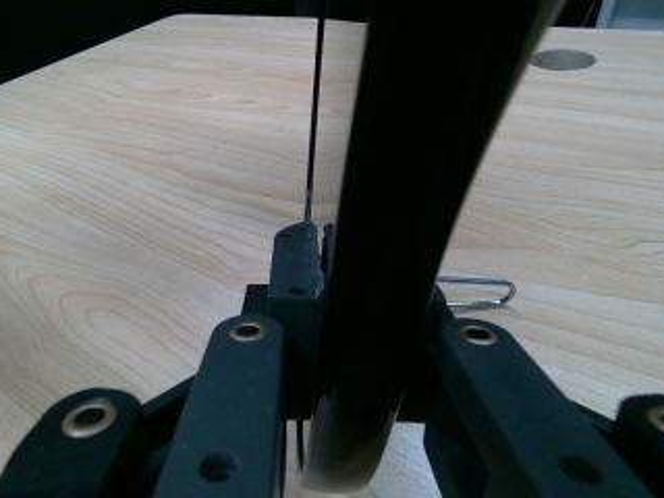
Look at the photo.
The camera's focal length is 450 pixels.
point (499, 169) vs point (173, 129) nearer: Point (499, 169)
point (488, 214) camera depth: 235 millimeters
Distance (point (557, 341), point (488, 214)): 80 millimeters
depth at point (380, 428): 79 millimeters
further back: point (629, 119) or point (557, 341): Point (629, 119)
depth at point (252, 30): 552 millimeters
point (252, 30) / point (173, 129) distance: 270 millimeters
point (380, 428) to point (629, 119) straight line: 302 millimeters
